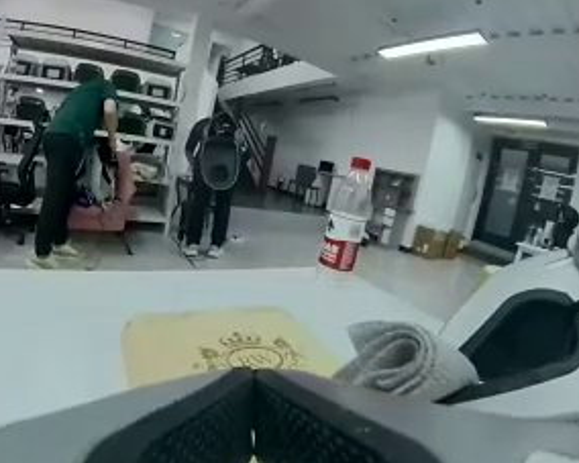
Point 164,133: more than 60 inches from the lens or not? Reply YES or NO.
YES
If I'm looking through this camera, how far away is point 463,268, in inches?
200.7 inches
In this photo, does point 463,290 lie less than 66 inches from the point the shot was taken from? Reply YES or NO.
NO
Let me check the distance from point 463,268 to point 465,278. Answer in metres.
0.633 metres
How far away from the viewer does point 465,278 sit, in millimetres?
4541 millimetres
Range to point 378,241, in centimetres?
546.7 centimetres
